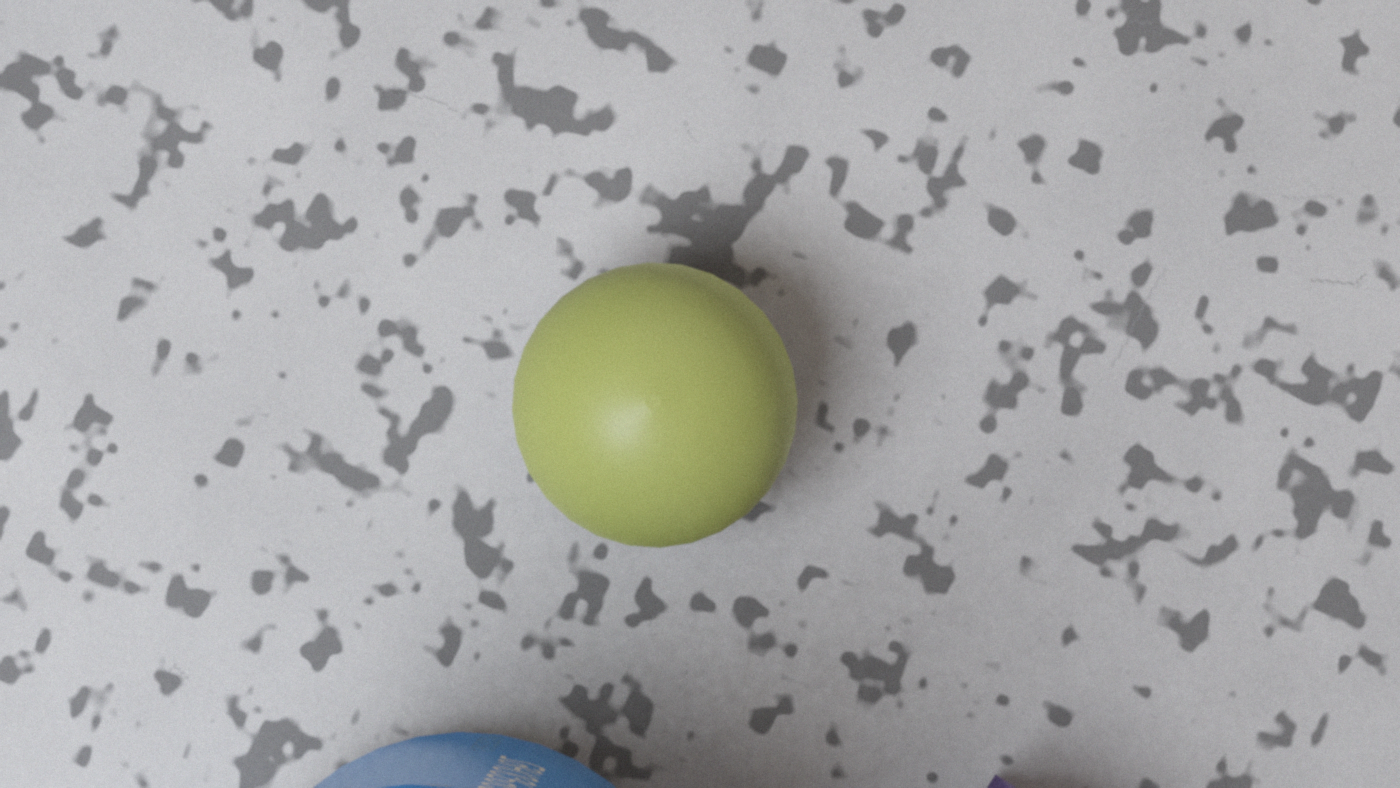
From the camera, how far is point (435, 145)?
0.513 m

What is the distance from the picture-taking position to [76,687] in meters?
0.511

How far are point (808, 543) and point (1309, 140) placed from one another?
99 mm

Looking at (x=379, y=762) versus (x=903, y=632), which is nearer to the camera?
(x=379, y=762)

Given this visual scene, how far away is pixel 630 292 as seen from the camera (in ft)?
1.570

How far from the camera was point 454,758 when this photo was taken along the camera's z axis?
0.458m

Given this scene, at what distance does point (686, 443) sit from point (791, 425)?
21 mm

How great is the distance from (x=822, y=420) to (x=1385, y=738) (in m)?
0.099

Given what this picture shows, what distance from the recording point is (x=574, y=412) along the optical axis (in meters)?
0.473

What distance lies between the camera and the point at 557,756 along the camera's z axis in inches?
19.61

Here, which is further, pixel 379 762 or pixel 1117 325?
pixel 1117 325

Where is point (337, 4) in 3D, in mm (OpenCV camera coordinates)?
(-56, -60, 514)

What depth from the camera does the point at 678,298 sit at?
18.79 inches

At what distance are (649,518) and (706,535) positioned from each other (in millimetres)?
13

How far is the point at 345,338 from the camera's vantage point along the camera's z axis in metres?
0.513

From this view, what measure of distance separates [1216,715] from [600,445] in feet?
0.358

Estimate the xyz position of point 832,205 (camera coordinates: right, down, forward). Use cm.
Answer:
(2.0, -2.9, 51.3)

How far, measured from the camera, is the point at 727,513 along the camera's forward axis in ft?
1.582

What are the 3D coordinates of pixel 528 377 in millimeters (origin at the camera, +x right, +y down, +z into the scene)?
(-25, -2, 481)

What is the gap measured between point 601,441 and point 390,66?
7.8 centimetres
